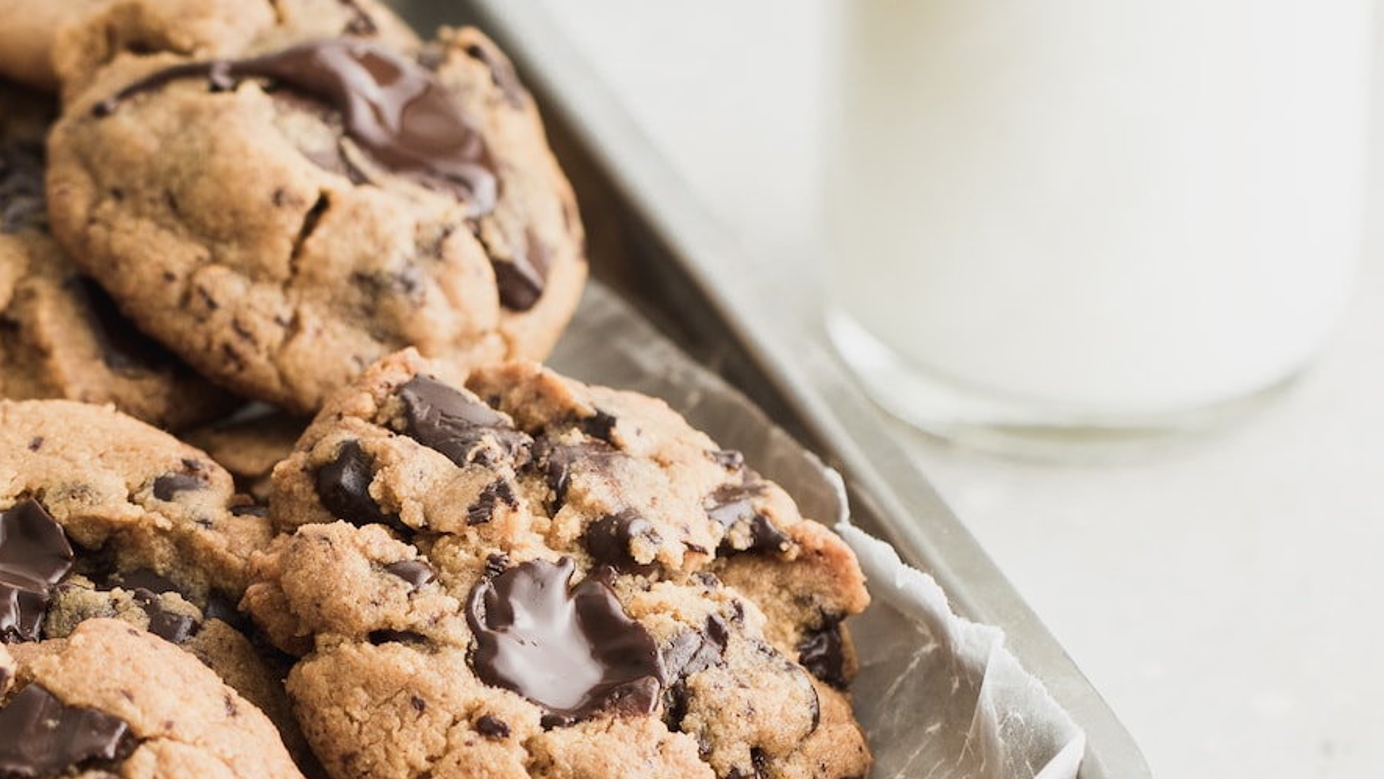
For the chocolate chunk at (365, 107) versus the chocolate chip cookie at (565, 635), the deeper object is the chocolate chunk.
